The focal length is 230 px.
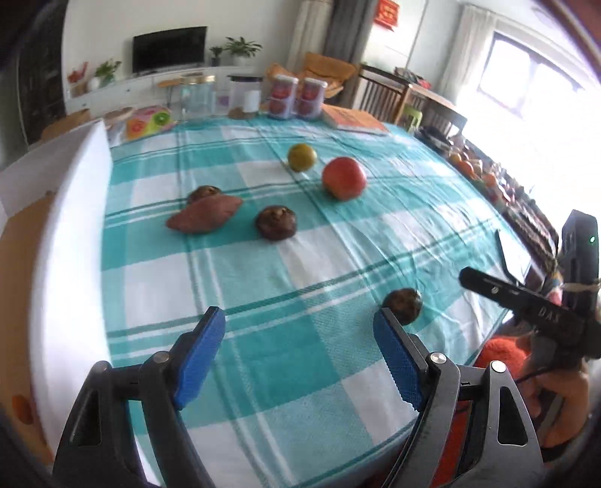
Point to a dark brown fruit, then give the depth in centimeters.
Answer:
(403,305), 21.3 centimeters

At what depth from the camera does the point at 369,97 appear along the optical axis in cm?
197.8

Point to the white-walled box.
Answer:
(71, 240)

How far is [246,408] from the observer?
0.146 m

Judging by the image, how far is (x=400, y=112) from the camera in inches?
68.16

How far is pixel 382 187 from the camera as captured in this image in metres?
0.400

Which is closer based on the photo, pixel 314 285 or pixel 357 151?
pixel 314 285

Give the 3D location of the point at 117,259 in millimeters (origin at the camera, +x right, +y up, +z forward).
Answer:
(-202, -13, 202)

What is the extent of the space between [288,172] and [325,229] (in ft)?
0.433

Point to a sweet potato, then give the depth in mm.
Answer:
(204, 220), 226 mm

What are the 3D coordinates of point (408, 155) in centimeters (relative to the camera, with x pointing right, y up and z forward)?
(30.9, 25.7, 55.6)

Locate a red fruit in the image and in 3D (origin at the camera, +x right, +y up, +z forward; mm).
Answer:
(344, 177), at (63, 96, 298)

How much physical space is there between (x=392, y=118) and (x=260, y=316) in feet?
7.451

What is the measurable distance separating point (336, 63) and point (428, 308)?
8.287 ft

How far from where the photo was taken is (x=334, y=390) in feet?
0.551

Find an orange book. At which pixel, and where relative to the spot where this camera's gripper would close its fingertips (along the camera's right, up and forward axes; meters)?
(355, 119), offset (0.171, 0.415, 0.464)

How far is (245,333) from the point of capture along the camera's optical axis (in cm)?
18.9

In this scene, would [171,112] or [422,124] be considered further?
[422,124]

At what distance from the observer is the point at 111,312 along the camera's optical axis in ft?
0.539

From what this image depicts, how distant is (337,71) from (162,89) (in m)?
1.889

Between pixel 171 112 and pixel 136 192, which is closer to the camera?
pixel 136 192

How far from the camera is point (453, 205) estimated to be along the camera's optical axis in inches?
17.06

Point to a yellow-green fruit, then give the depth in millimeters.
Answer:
[301,157], 344 millimeters
